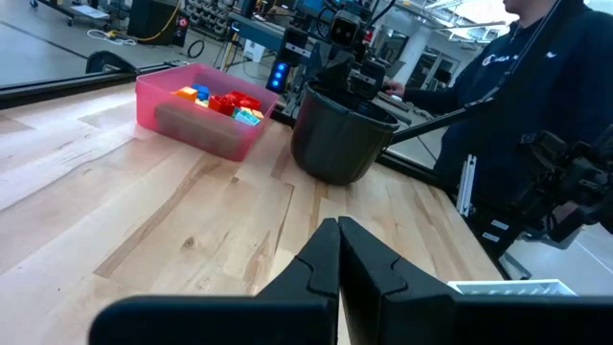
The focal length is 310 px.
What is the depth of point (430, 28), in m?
4.007
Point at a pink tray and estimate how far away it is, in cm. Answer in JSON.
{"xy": [170, 115], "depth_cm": 45.0}
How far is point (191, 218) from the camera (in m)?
0.330
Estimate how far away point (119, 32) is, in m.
3.880
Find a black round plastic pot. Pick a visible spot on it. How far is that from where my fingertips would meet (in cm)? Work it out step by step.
Where the fingertips would meet: pixel (337, 229), depth ≈ 11.0 cm
Black round plastic pot: pixel (343, 129), depth ≈ 47.9 cm
Forward = object depth − fingertip depth = 47.9 − 11.0 = 36.9 cm
Right of the fingertips ≈ 4.3 cm
Down from the fingertips ≈ -8.9 cm
Distance = √(forward² + right² + down²) = √(36.9² + 4.3² + (-8.9)²) = 38.2 cm
